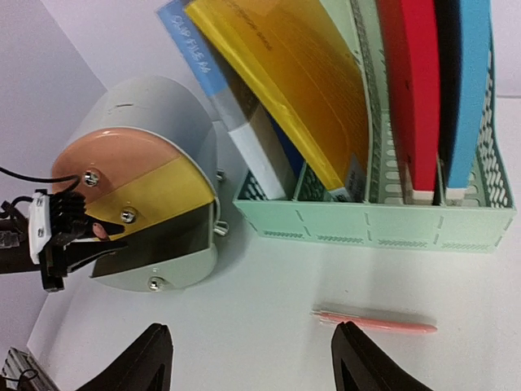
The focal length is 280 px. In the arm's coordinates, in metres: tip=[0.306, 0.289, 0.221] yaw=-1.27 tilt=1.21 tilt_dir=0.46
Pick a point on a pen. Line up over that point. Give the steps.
Pen: at (330, 318)
Going straight down, the gripper lands at: (338, 372)
Error right in the picture ≈ -0.001 m
Error up in the picture ≈ 0.064 m
Picture right, in the arm's axes = (cos(yaw), sin(yaw)) = (cos(-1.27), sin(-1.27)) = (0.296, -0.955)
Picture up, in the arm's axes = (-sin(yaw), cos(yaw)) = (0.955, 0.296)
Move = error right × picture right + error up × picture up = -0.001 × (0.296, -0.955) + 0.064 × (0.955, 0.296) = (0.061, 0.020) m
Target = tip + move = (0.306, 0.289) + (0.061, 0.020) = (0.367, 0.309) m
Length of the move = √(0.061² + 0.020²) = 0.064 m
Lined up to begin with (within 0.02 m)? 0.064 ≥ 0.02, so no
